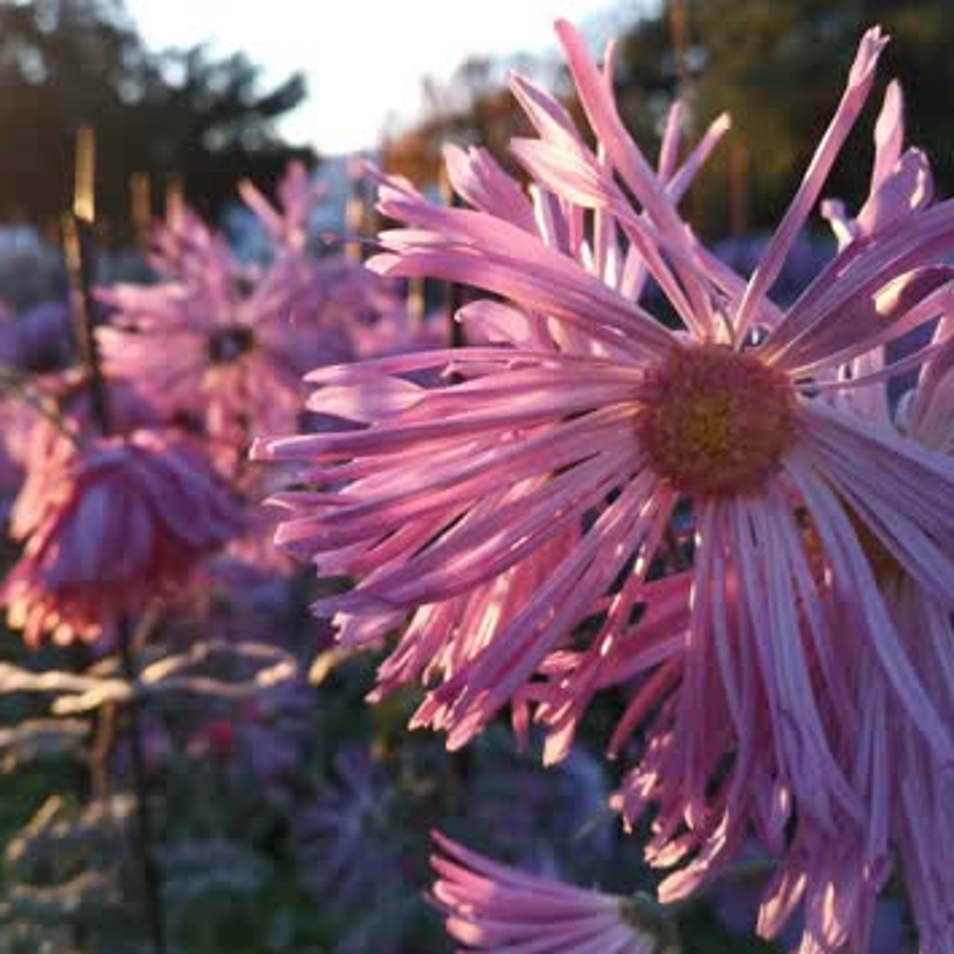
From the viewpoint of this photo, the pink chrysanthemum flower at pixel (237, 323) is 0.946 m away.
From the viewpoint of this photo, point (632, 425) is 0.506 m away.
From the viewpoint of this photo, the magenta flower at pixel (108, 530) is 0.751 m away.
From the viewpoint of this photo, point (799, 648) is 0.489 m away.
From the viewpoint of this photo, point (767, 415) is 0.499 m away.
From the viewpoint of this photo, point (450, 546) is 0.489 m away.
